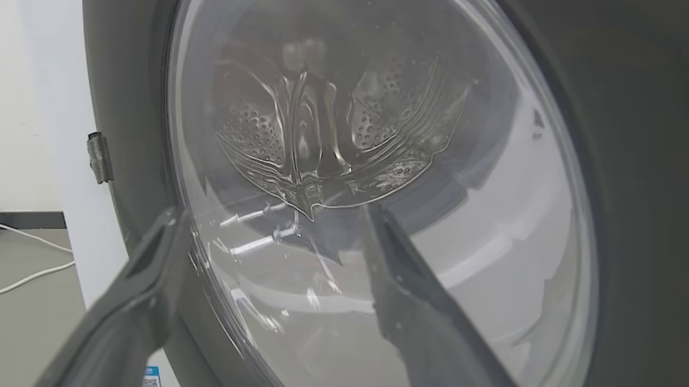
Prompt: The spot at (13, 318) or the spot at (10, 216), which one's closer?
Response: the spot at (13, 318)

Prompt: What's the camera's distance to the spot at (80, 142) (millimeters)?
Response: 390 mm

Prompt: How far away does the spot at (54, 137) sit from the point where this was shot (millimeters)?
Response: 388 mm

